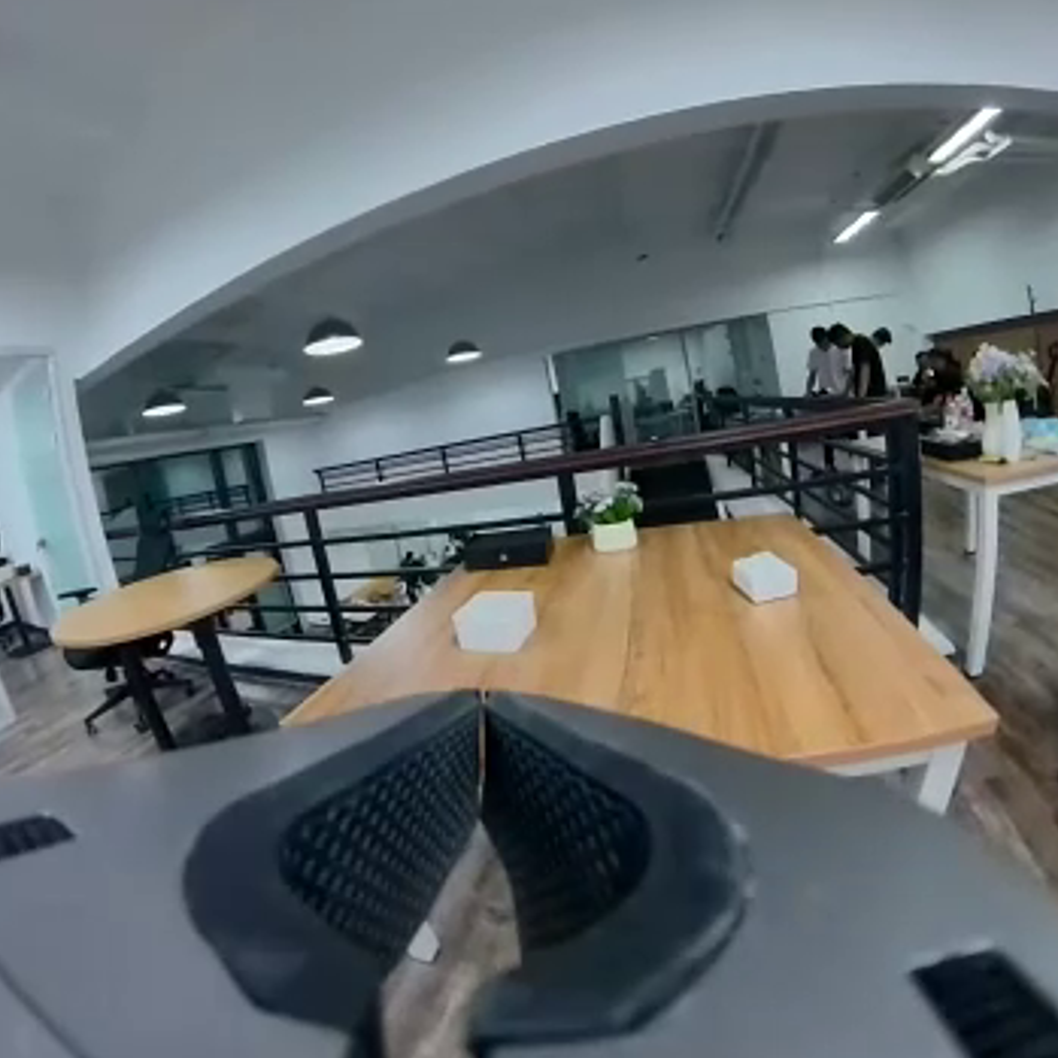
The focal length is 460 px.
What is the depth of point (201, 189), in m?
2.127
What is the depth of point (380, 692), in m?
0.752
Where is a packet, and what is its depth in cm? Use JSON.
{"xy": [765, 577], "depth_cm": 79.5}
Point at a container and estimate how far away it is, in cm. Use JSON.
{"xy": [492, 616], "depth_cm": 87.7}
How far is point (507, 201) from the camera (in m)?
4.523
